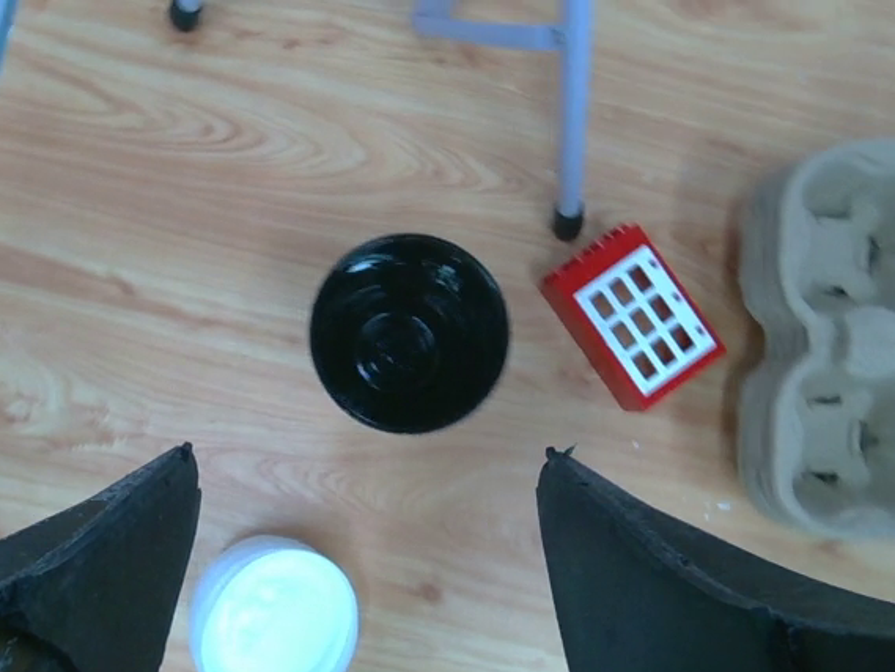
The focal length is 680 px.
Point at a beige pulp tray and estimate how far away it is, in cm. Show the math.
Pixel: (864, 221)
Opposite edges: (851, 538), (865, 141)
Span in pixels = sqrt((865 - 851)^2 + (538 - 141)^2) = 397 px
Actual span ≈ 20.8 cm
Distance from the camera = focal length * actual span / span in pixels = 680 * 20.8 / 397 = 35.6 cm
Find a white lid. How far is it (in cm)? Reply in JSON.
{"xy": [276, 598], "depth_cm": 37.5}
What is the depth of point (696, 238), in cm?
44.2
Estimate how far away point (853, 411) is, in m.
0.399
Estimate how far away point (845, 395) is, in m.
0.397
